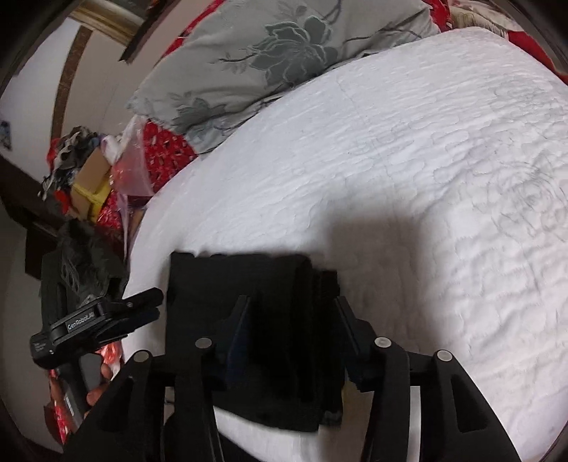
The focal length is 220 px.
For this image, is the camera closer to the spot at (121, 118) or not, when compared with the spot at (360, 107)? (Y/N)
N
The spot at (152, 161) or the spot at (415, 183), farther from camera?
the spot at (152, 161)
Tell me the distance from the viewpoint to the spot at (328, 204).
20.2 cm
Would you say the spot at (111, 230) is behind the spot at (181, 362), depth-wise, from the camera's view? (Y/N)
Y
